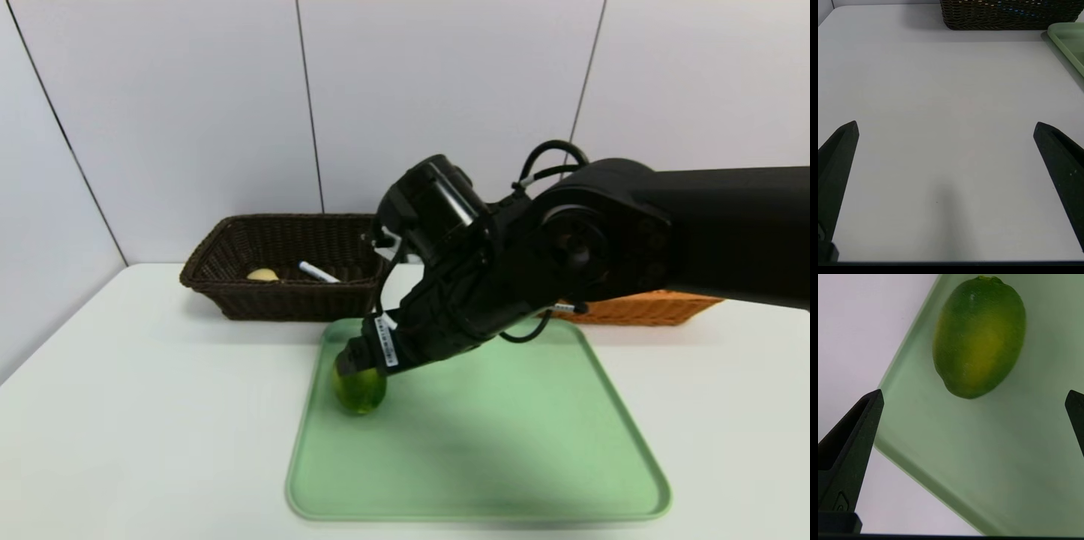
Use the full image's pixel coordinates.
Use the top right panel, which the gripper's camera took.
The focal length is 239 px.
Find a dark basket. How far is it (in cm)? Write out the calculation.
Position in the image: (1012, 14)
Edges: (942, 15), (1078, 15)
Span in the image = 1078 − 942 = 136 px
True span ≈ 23.9 cm
Depth = focal length × true span / span in the image = 239 × 23.9 / 136 = 42.0 cm
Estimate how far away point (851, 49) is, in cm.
39.5
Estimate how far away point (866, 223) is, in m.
0.183
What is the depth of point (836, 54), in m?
0.383
